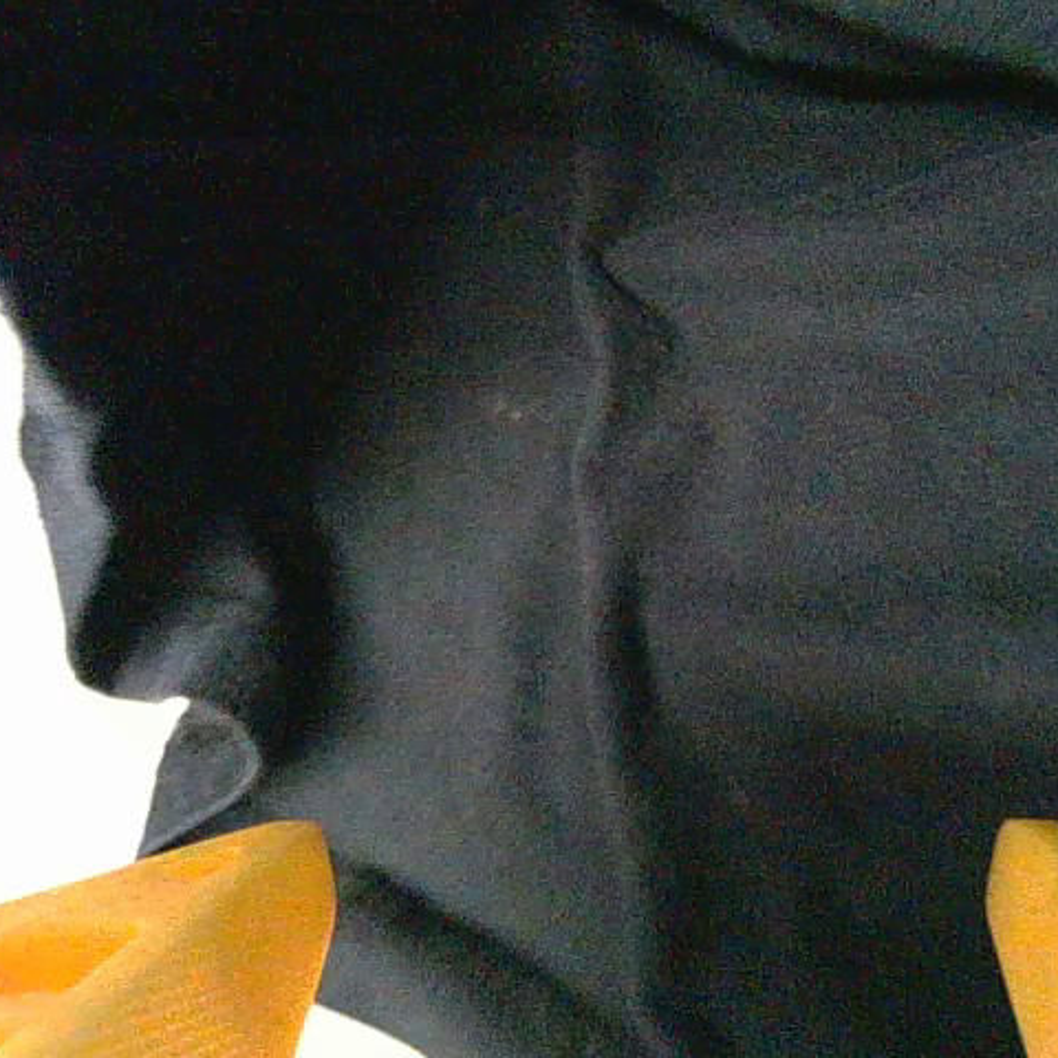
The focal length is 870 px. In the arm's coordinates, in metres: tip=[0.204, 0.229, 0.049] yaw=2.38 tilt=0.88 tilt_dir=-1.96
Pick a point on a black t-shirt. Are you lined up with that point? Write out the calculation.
Black t-shirt: pixel (673, 463)
Where the gripper would land, going straight down: (764, 863)
Gap right in the image: about -0.013 m
Gap up in the image: about 0.066 m
Image right, in the arm's axes = (cos(yaw), sin(yaw)) = (cos(2.38), sin(2.38)) = (-0.724, 0.690)
Image up, in the arm's axes = (-sin(yaw), cos(yaw)) = (-0.690, -0.724)
Move = gap right * image right + gap up * image up = -0.013 * (-0.724, 0.690) + 0.066 * (-0.690, -0.724) = (-0.036, -0.057) m
Goal = tip + move = (0.204, 0.229) + (-0.036, -0.057) = (0.168, 0.172) m
Distance to move = sqrt((-0.036)^2 + (-0.057)^2) = 0.067 m
Lined up (within 0.02 m)? 0.067 >= 0.02, so no
